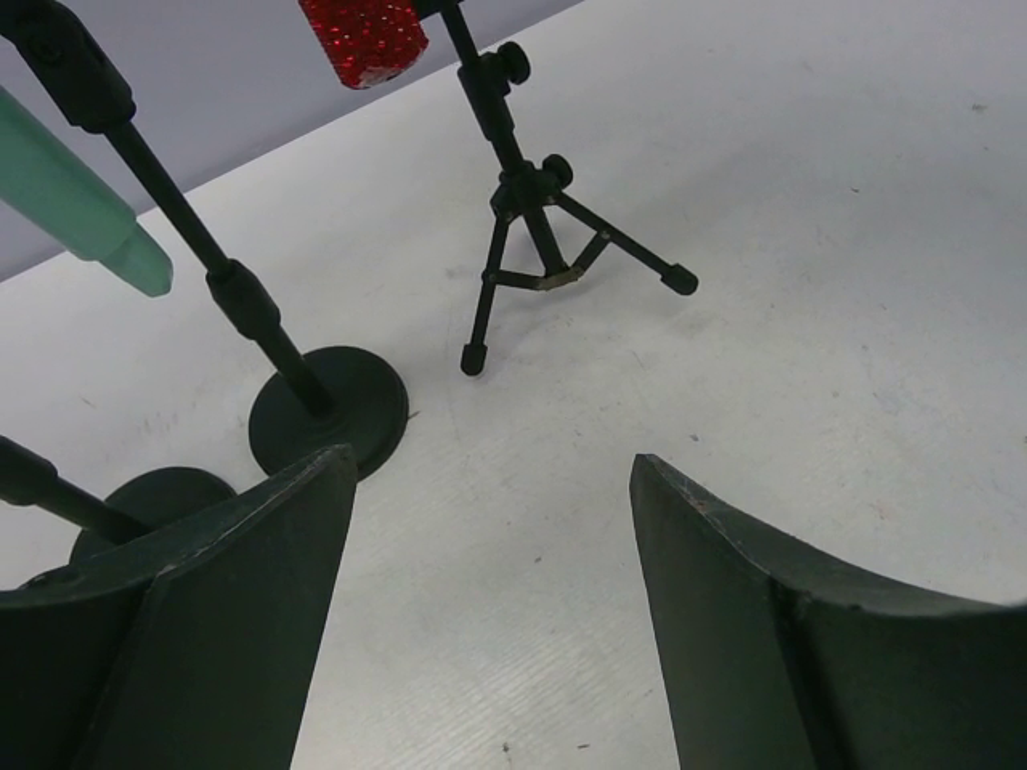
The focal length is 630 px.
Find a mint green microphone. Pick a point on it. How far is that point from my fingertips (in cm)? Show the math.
Where the fingertips would meet: at (489, 465), depth ≈ 14.9 cm
Mint green microphone: at (48, 185), depth ≈ 24.3 cm
Forward = object depth − fingertip depth = 24.3 − 14.9 = 9.4 cm
Right of the fingertips ≈ -17.5 cm
Down from the fingertips ≈ -9.8 cm
Straight-line distance = √(forward² + right² + down²) = √(9.4² + (-17.5)² + (-9.8)²) = 22.2 cm
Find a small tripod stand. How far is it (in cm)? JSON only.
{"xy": [530, 188], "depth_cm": 37.4}
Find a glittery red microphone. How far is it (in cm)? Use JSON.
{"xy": [373, 39], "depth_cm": 24.4}
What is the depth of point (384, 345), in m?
0.47
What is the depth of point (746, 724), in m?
0.08
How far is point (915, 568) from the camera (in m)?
0.34
